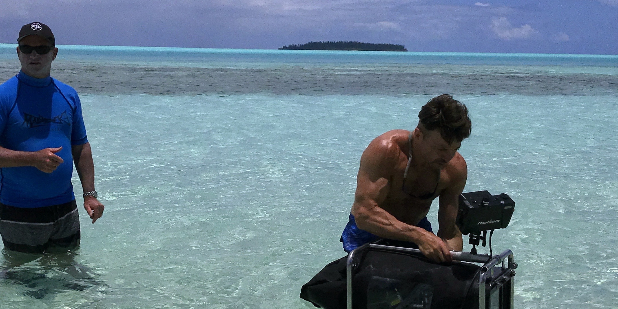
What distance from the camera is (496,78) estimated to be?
42.6m

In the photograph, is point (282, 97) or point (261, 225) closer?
point (261, 225)

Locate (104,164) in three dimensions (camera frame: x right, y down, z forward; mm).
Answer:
(-2904, 141, 10430)

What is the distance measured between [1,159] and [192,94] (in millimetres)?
20760

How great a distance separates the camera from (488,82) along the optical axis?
122 ft

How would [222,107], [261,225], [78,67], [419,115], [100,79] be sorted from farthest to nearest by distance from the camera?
[78,67]
[100,79]
[222,107]
[261,225]
[419,115]

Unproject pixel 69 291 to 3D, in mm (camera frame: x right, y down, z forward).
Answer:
(-1576, 906, 4852)

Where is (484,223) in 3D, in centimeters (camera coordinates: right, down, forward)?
(80, 32, 351)

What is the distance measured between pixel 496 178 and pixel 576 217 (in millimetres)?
2220

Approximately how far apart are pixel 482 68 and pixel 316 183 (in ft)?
196

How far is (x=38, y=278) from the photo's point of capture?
16.2 ft

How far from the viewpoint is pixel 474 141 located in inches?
543

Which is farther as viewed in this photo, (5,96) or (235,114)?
(235,114)

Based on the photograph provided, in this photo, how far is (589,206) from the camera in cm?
838

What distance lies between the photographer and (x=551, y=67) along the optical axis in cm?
7072

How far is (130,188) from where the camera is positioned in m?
8.79

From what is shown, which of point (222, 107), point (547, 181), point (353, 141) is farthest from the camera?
point (222, 107)

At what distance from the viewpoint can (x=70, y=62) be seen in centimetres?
5692

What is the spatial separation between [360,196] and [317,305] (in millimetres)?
613

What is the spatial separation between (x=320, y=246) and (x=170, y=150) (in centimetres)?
580

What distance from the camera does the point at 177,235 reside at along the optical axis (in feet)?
22.0

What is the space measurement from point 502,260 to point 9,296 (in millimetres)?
3035

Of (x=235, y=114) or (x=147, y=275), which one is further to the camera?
(x=235, y=114)
